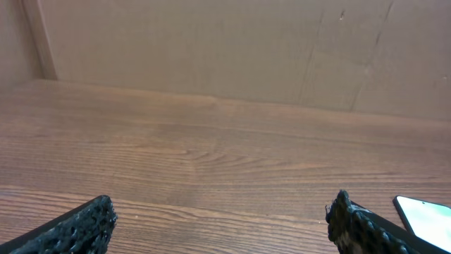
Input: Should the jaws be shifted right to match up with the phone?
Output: yes
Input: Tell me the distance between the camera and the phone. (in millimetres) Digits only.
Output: 308
